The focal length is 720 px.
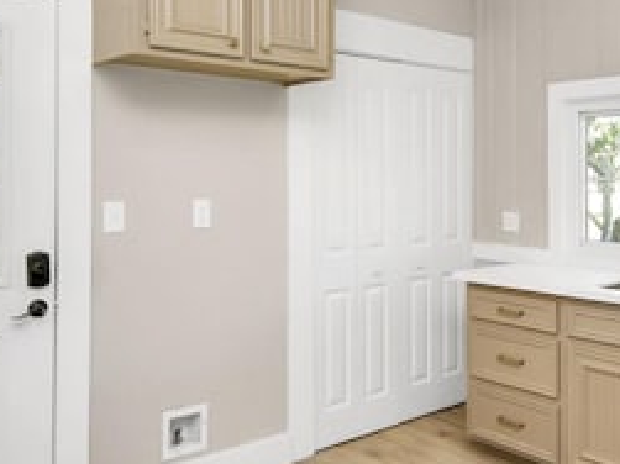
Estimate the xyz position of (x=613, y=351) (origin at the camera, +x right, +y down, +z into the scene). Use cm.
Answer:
(125, 49, 283)

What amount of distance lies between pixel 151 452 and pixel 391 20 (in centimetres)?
230

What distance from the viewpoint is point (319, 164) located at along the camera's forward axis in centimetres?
352

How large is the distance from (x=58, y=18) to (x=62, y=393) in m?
1.36

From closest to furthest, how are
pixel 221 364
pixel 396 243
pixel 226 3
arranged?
pixel 226 3 < pixel 221 364 < pixel 396 243

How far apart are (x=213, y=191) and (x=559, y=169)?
179 centimetres

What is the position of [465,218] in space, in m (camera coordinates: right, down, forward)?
(0.92, -0.08, 4.15)

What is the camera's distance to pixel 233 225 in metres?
3.26

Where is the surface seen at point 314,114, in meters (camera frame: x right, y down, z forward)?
(0.04, -0.57, 3.47)

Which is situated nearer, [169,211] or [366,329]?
[169,211]

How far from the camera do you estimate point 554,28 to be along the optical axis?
3636 mm

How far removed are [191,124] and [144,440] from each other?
128cm

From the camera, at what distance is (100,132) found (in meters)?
2.89

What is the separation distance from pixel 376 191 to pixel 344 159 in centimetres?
26

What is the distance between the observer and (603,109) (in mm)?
3517

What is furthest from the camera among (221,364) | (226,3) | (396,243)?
(396,243)

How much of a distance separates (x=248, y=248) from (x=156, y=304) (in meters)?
0.46

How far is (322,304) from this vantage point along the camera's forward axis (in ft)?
11.8

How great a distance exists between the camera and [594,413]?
9.59 feet

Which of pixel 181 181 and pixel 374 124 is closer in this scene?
pixel 181 181

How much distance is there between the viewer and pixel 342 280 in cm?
365

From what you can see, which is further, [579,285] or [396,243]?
[396,243]

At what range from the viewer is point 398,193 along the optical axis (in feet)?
12.6
